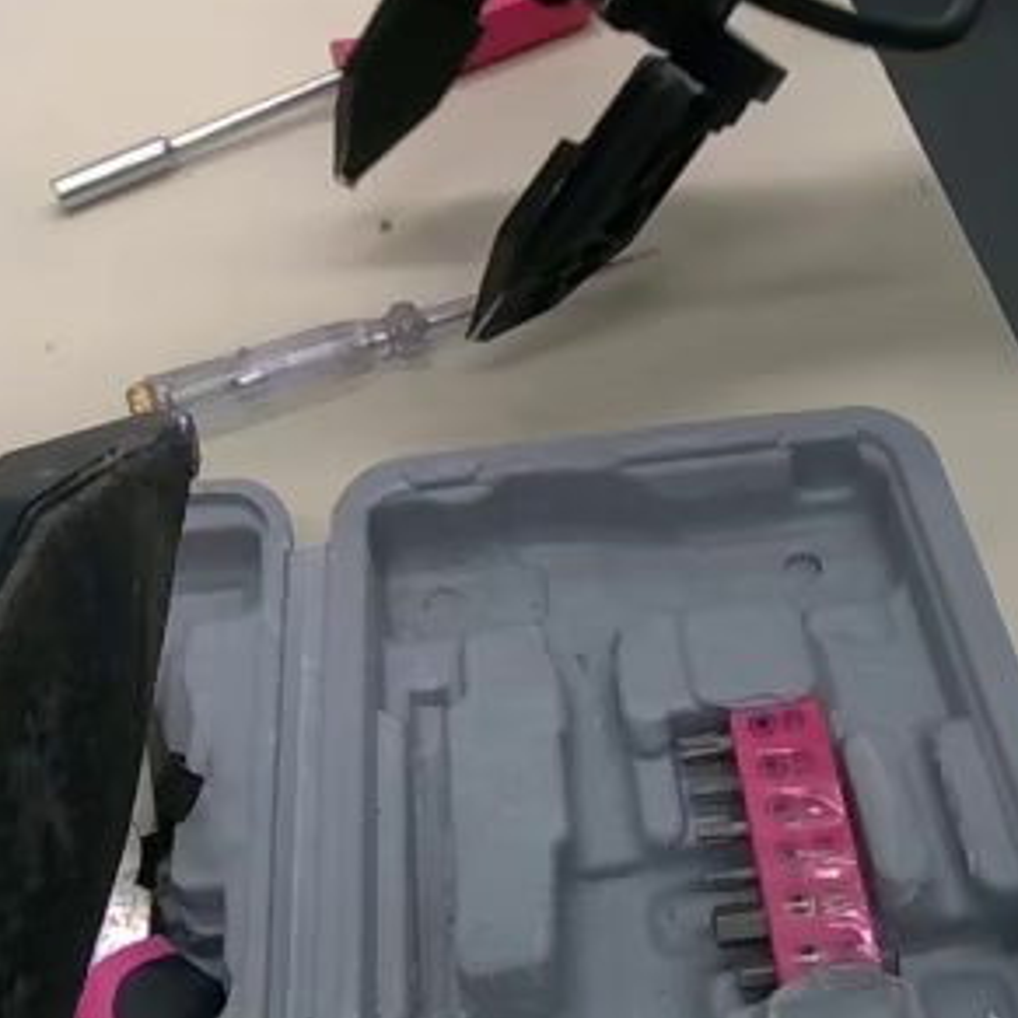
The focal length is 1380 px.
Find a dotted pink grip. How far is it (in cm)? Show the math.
Position in the image: (785, 753)
Edges: (779, 705), (829, 963)
Size in the image = √((829 − 779)² + (963 − 705)²) = 263 px
Actual size ≈ 4.1 cm
Depth = focal length × actual size / size in the image = 1380 × 4.1 / 263 = 21.5 cm
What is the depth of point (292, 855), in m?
0.221
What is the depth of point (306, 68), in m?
0.415
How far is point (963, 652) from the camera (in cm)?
23.7
